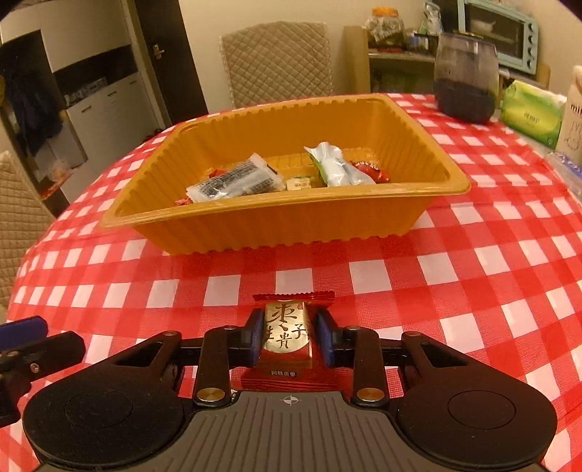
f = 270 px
Depth comparison of the orange tray at pixel <291, 222> and point <331, 354>: the farther is the orange tray at pixel <291, 222>.
The estimated depth of point <257, 265> from the camera is 21.0 cm.
Point <469, 176> appears at a camera distance of 25.1 cm.
The camera sees point <431, 245> at a depth of 19.7 cm.
The distance between the lens and point <434, 214> is 21.9 cm.
Along the camera's viewing axis, point <383, 333> is 15.8 cm out.
